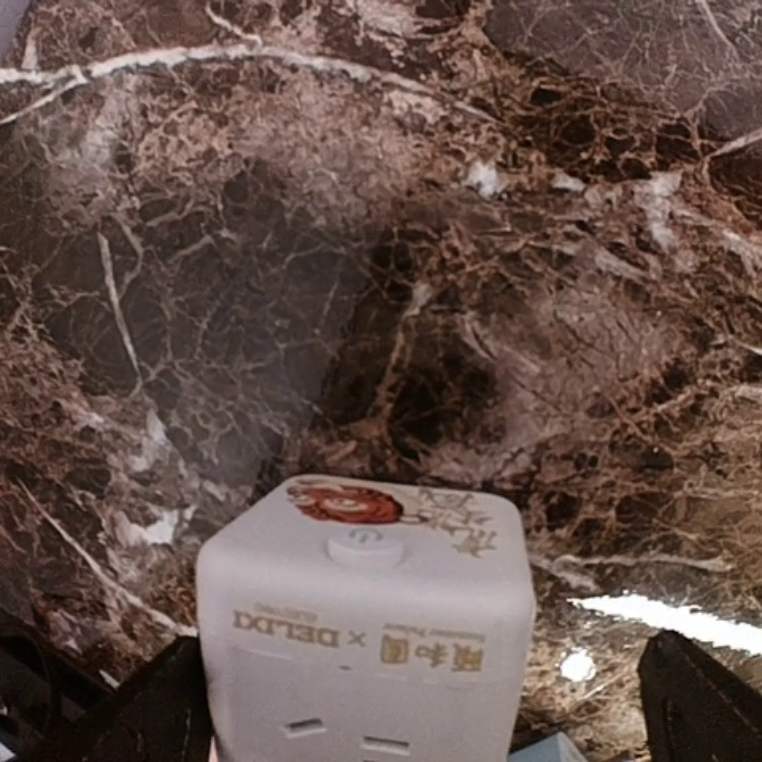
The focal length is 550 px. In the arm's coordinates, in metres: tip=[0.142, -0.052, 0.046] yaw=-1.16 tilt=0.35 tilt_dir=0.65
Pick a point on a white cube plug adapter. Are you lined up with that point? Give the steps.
White cube plug adapter: at (365, 607)
Going straight down, the gripper lands at: (434, 671)
Gap right in the picture ≈ -0.008 m
Gap up in the picture ≈ 0.023 m
Picture right, in the arm's axes = (cos(yaw), sin(yaw)) = (cos(-1.16), sin(-1.16)) = (0.399, -0.917)
Picture up, in the arm's axes = (-sin(yaw), cos(yaw)) = (0.917, 0.399)
Move = gap right * picture right + gap up * picture up = -0.008 * (0.399, -0.917) + 0.023 * (0.917, 0.399) = (0.018, 0.017) m
Goal = tip + move = (0.142, -0.052) + (0.018, 0.017) = (0.160, -0.035) m
Length of the move = sqrt(0.018^2 + 0.017^2) = 0.025 m
Lined up (within 0.02 m)? 0.025 >= 0.02, so no
